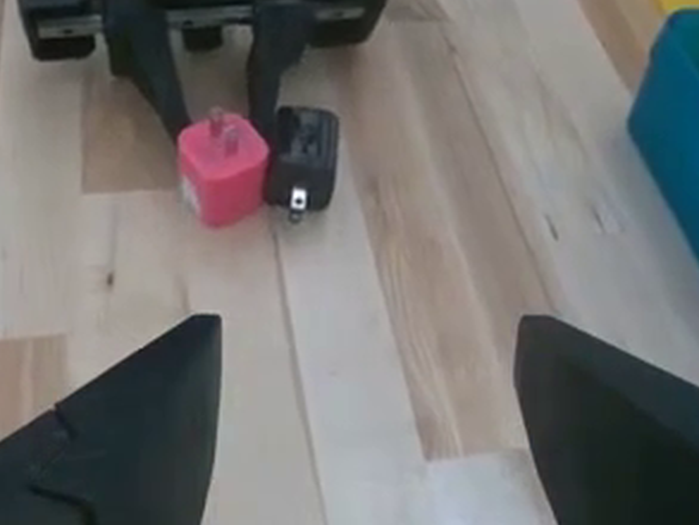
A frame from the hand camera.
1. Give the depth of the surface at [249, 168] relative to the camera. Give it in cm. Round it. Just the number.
34
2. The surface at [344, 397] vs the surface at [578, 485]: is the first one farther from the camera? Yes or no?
yes
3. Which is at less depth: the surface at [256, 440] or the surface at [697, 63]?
surface at [256, 440]
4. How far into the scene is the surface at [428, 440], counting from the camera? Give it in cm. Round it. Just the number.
32
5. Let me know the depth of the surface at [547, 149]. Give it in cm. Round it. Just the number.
43
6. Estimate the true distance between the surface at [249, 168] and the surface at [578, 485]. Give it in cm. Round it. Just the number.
27
